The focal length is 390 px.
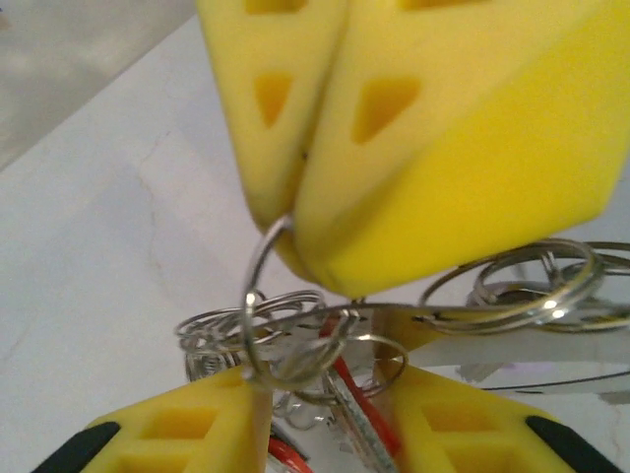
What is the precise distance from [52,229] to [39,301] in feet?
0.298

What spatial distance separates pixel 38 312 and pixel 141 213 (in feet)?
0.352

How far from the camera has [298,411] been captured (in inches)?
7.31

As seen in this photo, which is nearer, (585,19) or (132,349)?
(585,19)

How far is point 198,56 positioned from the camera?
1.769ft

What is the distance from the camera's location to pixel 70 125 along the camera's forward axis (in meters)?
0.513

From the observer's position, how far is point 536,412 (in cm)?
6.5

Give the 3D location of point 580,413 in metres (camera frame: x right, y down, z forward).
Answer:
(0.108, 0.072, 0.156)

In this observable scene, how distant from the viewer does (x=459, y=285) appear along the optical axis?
0.208 meters

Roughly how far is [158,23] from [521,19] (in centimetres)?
77.9

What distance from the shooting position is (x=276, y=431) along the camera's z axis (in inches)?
7.16

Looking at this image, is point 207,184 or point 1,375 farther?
point 207,184

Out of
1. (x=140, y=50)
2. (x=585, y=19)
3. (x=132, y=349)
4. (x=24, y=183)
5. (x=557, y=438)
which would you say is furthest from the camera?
(x=140, y=50)

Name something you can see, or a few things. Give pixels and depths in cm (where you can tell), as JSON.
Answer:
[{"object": "keys", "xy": [369, 406], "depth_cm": 7.6}, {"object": "keyring", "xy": [248, 306]}, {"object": "table", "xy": [109, 227], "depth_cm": 33.7}]

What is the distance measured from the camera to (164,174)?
36.5 centimetres

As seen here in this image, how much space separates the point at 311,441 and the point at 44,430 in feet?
0.539

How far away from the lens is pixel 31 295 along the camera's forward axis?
30.8cm

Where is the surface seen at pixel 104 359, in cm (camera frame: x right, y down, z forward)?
(-13.4, 7.9, 24.5)
